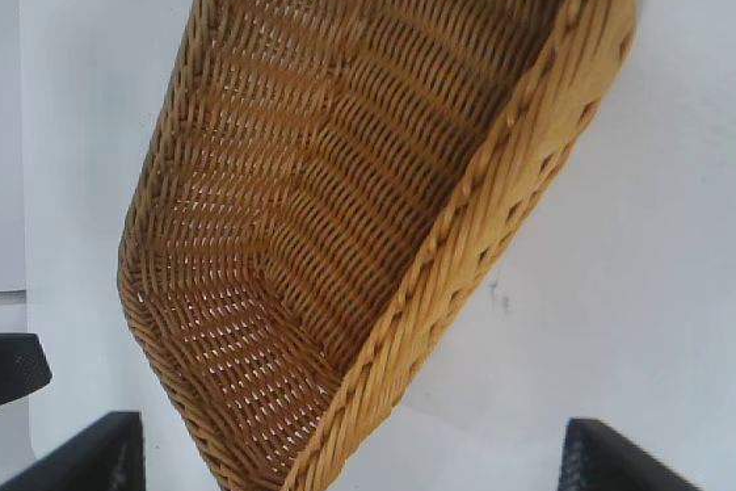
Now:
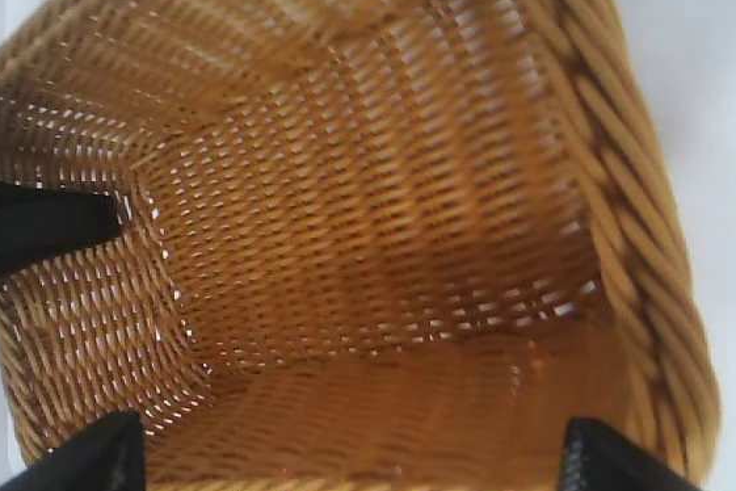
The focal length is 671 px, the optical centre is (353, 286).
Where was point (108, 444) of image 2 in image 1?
on the gripper
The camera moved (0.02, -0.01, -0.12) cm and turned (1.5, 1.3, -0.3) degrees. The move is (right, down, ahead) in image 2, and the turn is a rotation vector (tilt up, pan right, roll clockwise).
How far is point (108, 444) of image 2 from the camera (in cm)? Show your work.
Match in image 1: it moves with the camera, so can't triangulate
Depth by eye ≈ 10.4 cm
